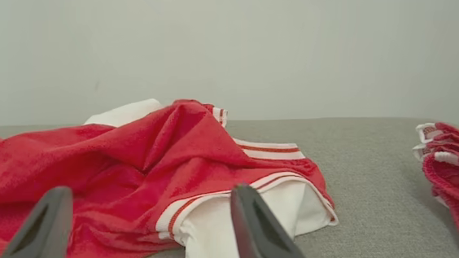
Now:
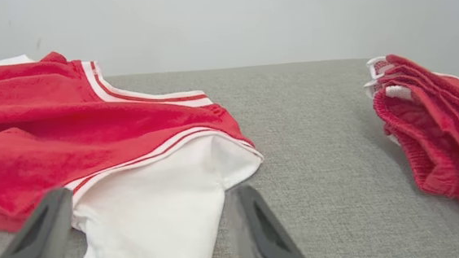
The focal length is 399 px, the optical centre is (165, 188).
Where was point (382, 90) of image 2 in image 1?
[431, 154]
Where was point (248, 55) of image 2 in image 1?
[295, 107]
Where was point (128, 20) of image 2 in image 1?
[183, 71]
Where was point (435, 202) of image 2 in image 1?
out of view
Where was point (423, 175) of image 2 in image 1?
out of view
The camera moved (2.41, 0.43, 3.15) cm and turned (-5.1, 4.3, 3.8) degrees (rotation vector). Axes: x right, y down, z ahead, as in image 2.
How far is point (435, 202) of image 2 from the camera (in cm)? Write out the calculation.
Match in image 1: out of view, so can't triangulate
Depth ≈ 24.3 cm
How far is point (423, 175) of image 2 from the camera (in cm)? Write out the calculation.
Match in image 1: out of view, so can't triangulate
Depth ≈ 24.8 cm
